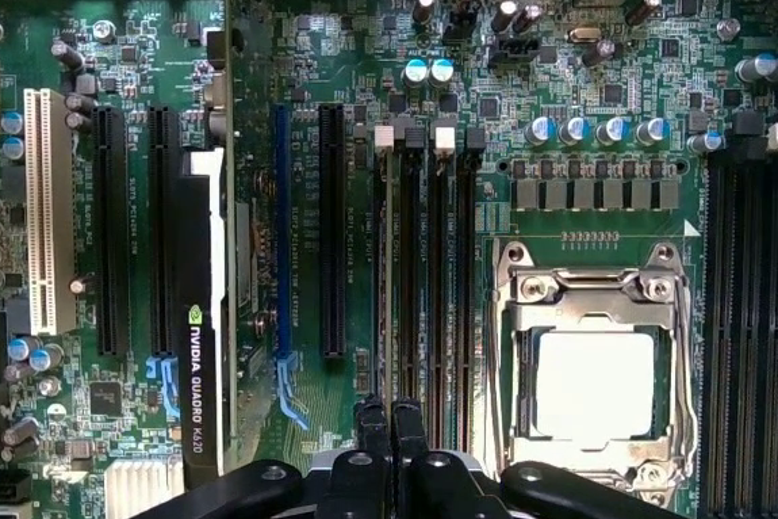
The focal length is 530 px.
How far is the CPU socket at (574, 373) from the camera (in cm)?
19.7
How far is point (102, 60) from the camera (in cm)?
19.7
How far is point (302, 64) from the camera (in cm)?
19.7
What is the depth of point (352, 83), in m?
0.197
